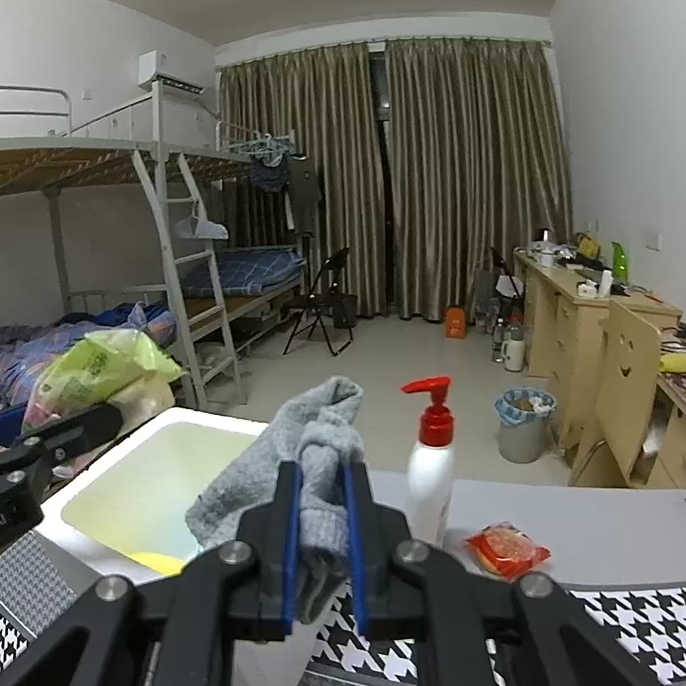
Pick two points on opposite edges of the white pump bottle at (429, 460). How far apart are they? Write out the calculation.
Physical size ≈ 3.7 cm
Edge pixels: (408, 461), (455, 459)
Size in the image = sqrt((455 - 408)^2 + (461 - 459)^2) = 47 px
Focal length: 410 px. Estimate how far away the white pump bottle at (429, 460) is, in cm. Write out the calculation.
Depth = focal length * physical size / size in the image = 410 * 3.7 / 47 = 32.3 cm
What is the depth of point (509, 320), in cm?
277.7
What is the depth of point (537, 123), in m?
2.71
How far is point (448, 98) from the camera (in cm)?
288.7
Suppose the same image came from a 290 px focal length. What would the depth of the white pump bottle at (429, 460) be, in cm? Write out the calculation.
Depth = focal length * physical size / size in the image = 290 * 3.7 / 47 = 22.8 cm
